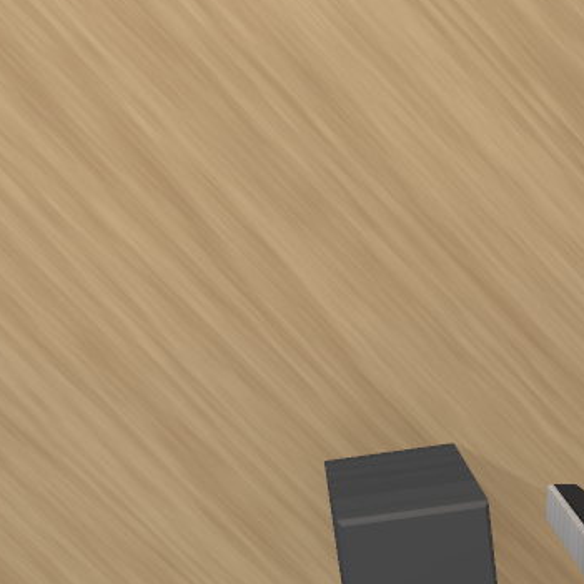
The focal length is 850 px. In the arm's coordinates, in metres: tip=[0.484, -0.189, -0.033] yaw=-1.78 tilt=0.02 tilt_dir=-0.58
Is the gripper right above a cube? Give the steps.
Cube: at (415, 546)
Where the gripper would land: (256, 391)
Error right in the image ≈ 0.029 m
Error up in the image ≈ -0.020 m
Image right, in the arm's axes = (cos(yaw), sin(yaw)) = (cos(-1.78), sin(-1.78)) = (-0.208, -0.978)
Image up, in the arm's axes = (-sin(yaw), cos(yaw)) = (0.978, -0.208)
Move = error right × image right + error up × image up = 0.029 × (-0.208, -0.978) + (-0.020) × (0.978, -0.208) = (-0.026, -0.024) m
Goal = tip + move = (0.484, -0.189) + (-0.026, -0.024) = (0.458, -0.213) m
Length of the move = √((-0.026)² + (-0.024)²) = 0.035 m
Lined up (within 0.02 m)? 0.035 ≥ 0.02, so no
